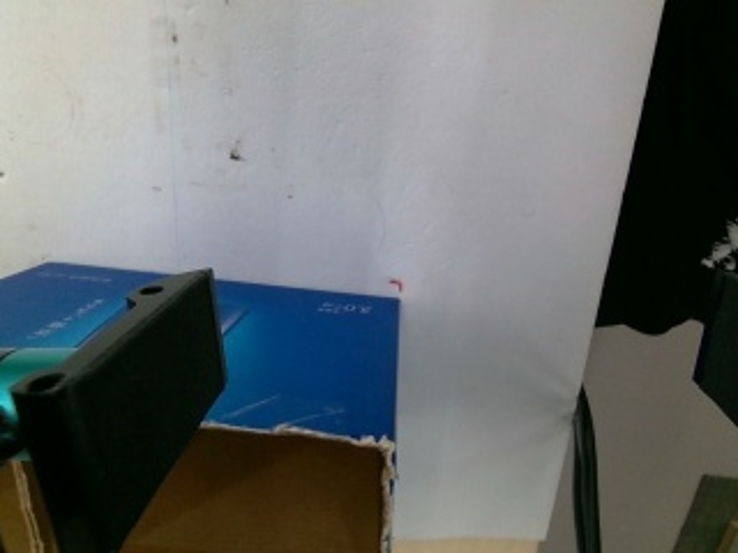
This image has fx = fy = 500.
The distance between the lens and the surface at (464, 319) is 35.6 centimeters.
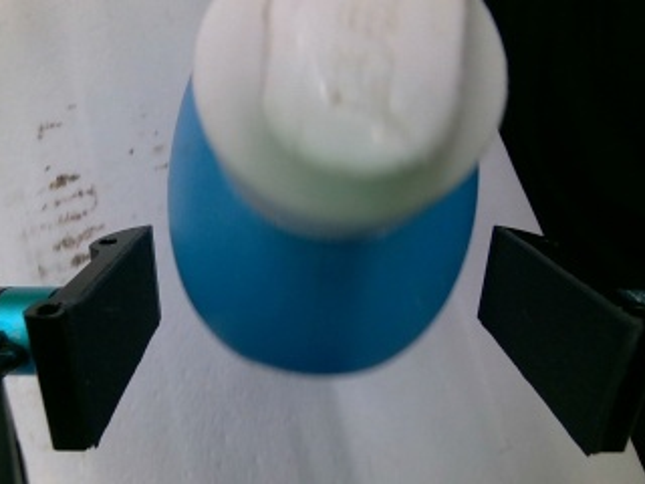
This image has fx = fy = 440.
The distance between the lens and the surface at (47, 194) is 22.5 centimeters.
